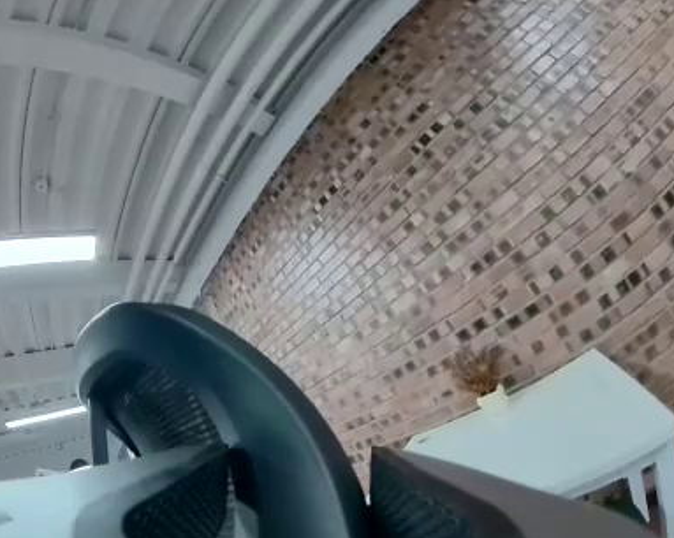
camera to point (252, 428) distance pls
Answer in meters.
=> Approximately 0.076 meters.
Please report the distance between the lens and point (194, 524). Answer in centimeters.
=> Approximately 4.8 centimeters.
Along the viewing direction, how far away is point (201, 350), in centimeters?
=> Approximately 8.7 centimeters.
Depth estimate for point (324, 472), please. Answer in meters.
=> Approximately 0.066 meters.
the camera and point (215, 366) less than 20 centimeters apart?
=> Yes.
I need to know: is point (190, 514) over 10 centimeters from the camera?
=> No.
